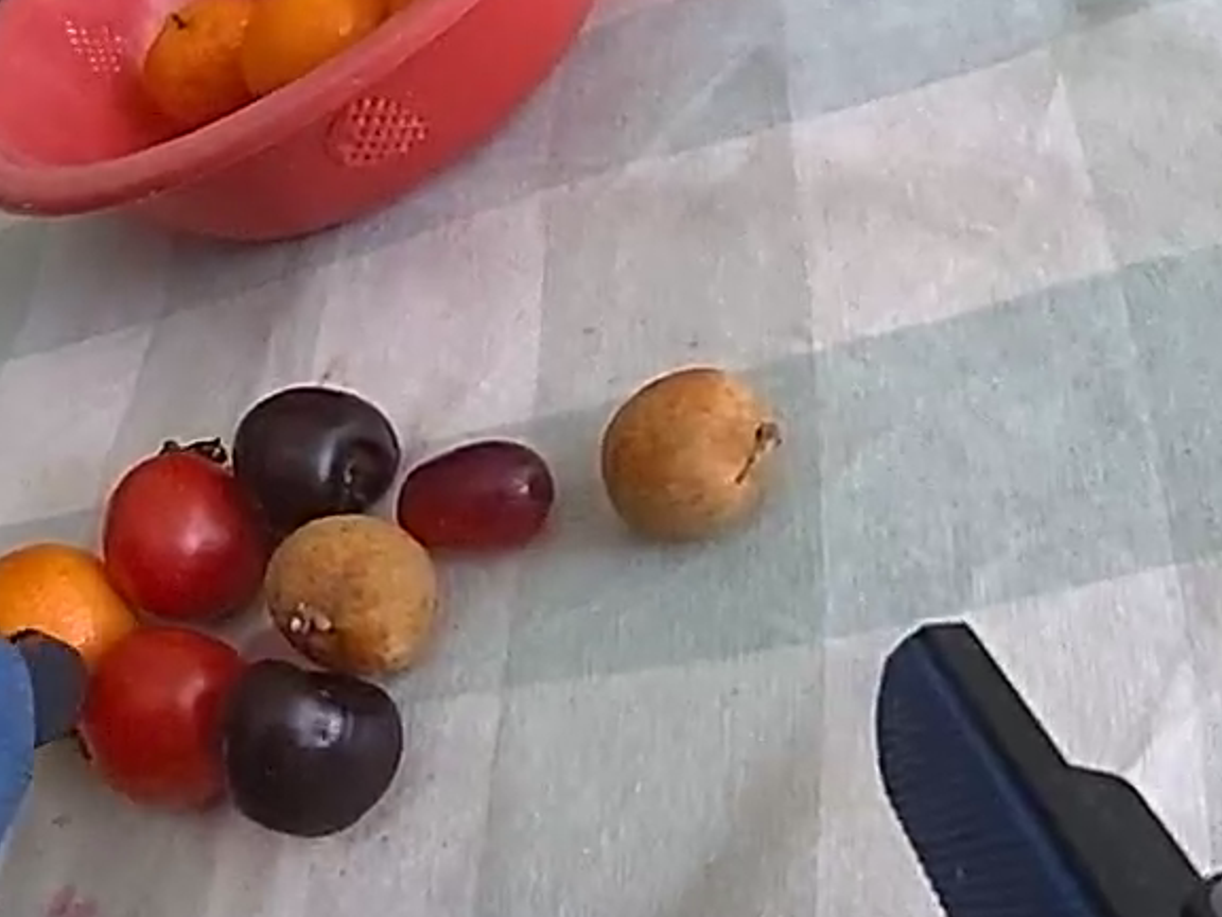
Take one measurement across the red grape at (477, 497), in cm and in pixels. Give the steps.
Actual span ~ 2.7 cm
Edge pixels: (397, 497), (554, 497)
Apparent span = 554 - 397 = 157 px
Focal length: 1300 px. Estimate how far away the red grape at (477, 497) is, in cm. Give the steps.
Distance = focal length * actual span / apparent span = 1300 * 2.7 / 157 = 22.4 cm
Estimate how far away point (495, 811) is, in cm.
18.8
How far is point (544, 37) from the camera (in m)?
0.269
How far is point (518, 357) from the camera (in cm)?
24.6
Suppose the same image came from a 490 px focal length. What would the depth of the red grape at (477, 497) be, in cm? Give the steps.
Distance = focal length * actual span / apparent span = 490 * 2.7 / 157 = 8.4 cm
